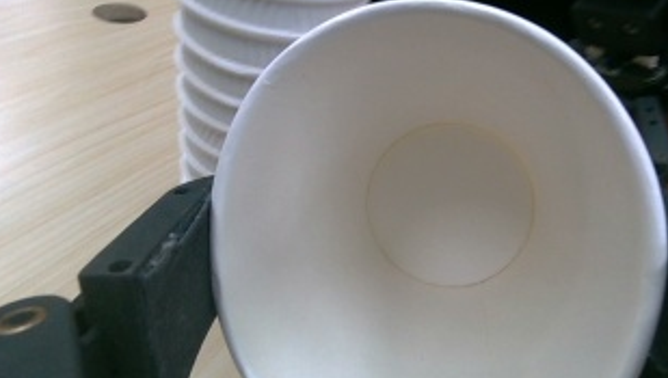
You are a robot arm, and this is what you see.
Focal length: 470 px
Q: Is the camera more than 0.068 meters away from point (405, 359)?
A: Yes
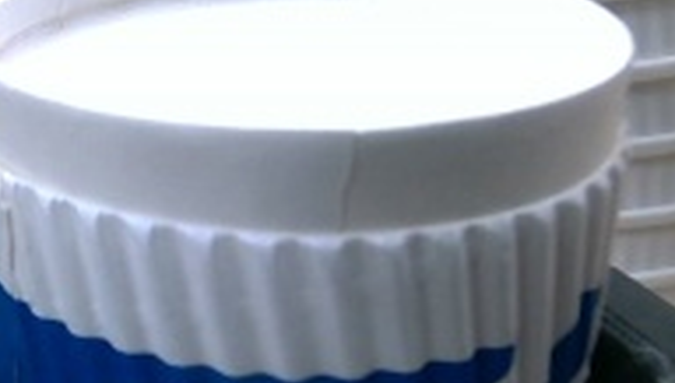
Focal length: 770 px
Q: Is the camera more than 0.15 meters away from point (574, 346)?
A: No
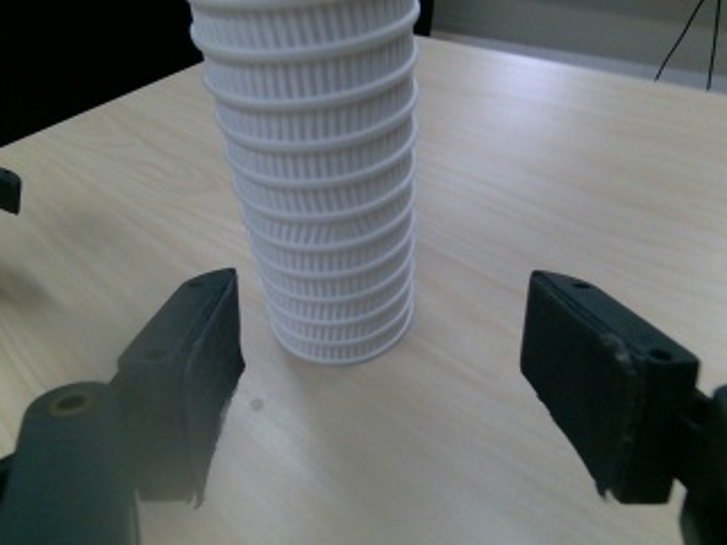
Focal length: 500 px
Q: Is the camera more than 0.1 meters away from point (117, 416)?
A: No
